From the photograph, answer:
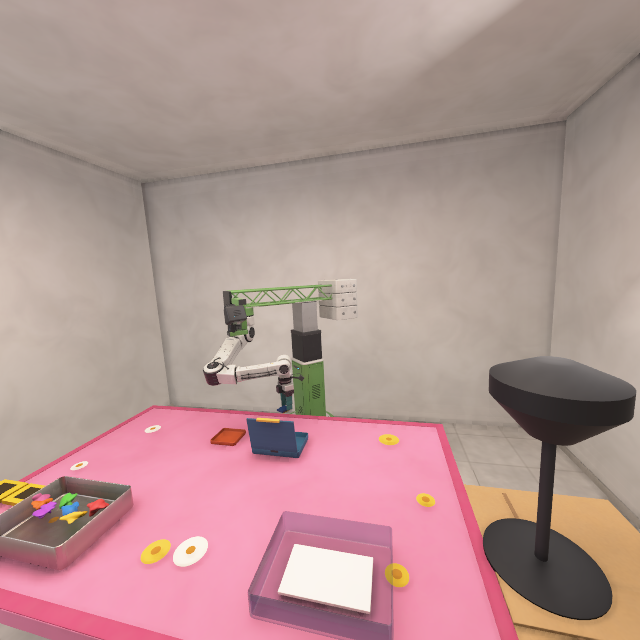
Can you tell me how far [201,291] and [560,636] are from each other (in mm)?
3362

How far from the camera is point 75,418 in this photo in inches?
97.22

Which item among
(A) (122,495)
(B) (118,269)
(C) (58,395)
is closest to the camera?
(A) (122,495)

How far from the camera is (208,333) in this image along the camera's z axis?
3313 millimetres

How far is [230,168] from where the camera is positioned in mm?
2916

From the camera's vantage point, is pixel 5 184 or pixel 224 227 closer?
pixel 5 184

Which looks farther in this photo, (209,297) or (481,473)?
(209,297)

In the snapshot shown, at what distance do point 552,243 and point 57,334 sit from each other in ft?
13.564

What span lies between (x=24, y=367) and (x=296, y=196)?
2591mm

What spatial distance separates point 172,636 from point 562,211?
3205mm

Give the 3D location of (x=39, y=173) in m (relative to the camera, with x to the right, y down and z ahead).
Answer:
(-2.165, -1.130, 2.239)

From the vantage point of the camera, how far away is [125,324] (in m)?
2.949

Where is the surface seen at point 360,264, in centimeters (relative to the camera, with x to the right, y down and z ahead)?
(39.2, -53.7, 280.7)

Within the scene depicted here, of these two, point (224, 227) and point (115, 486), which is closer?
point (115, 486)

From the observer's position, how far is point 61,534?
2.966 feet

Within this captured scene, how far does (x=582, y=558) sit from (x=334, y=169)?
113.63 inches

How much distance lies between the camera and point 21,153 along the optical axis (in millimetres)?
2130

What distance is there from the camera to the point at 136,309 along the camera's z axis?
10.106ft

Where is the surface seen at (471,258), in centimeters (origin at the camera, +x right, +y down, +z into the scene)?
(134.7, -54.7, 257.9)

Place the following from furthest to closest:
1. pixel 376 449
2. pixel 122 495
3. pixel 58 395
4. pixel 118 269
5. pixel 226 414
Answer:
1. pixel 118 269
2. pixel 58 395
3. pixel 226 414
4. pixel 376 449
5. pixel 122 495

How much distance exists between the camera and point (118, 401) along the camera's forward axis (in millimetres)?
2862

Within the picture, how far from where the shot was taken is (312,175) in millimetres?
2782

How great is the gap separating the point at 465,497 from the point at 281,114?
2385 mm
